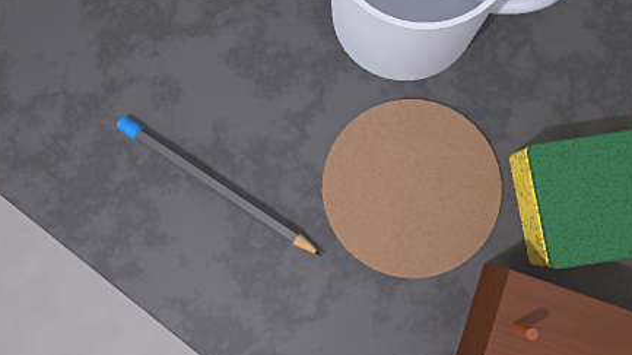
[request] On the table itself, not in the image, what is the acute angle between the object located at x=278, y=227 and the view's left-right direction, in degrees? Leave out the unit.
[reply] 34
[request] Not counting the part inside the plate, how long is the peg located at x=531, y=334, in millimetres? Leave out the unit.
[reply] 20
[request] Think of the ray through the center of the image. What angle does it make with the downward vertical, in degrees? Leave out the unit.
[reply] 7
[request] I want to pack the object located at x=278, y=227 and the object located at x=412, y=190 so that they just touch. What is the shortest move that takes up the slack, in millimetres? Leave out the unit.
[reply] 13
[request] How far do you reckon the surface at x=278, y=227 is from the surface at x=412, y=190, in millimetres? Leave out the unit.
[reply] 80
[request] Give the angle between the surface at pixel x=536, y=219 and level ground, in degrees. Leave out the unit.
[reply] 89
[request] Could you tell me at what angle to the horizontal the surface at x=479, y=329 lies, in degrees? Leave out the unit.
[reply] 90
